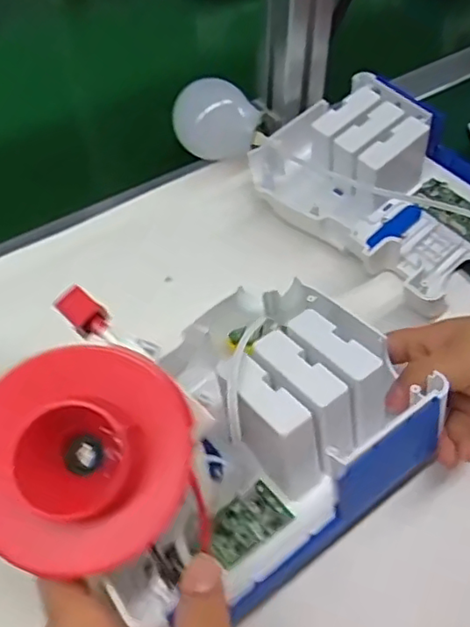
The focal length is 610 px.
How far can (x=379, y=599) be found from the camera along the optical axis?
33.9 centimetres

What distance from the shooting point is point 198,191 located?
18.38 inches

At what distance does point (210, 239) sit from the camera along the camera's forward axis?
1.458 feet

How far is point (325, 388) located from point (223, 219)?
0.640 feet

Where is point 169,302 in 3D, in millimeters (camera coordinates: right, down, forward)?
(-45, -8, 433)

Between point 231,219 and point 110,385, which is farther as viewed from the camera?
point 231,219

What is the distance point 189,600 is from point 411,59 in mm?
776

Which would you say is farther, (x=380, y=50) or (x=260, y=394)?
(x=380, y=50)

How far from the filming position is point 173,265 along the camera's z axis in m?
0.438

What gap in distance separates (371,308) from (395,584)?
0.174m

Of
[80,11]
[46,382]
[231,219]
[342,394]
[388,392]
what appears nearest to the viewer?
[46,382]

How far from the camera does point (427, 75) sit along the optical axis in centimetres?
60.5

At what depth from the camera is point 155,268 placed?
437mm

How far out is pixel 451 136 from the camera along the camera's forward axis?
549mm

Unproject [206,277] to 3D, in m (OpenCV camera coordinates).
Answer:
(-0.020, -0.026, 0.437)

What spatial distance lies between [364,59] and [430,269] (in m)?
0.522

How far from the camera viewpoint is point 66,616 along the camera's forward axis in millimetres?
240

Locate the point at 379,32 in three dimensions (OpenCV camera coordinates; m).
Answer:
(0.192, -0.374, 0.791)

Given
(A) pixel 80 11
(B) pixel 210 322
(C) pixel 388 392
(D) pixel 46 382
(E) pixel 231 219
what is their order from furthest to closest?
(A) pixel 80 11
(E) pixel 231 219
(B) pixel 210 322
(C) pixel 388 392
(D) pixel 46 382

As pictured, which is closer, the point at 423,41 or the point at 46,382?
the point at 46,382

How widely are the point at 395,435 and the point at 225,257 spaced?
7.80 inches

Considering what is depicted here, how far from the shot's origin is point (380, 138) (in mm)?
430

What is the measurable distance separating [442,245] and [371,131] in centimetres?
9.8
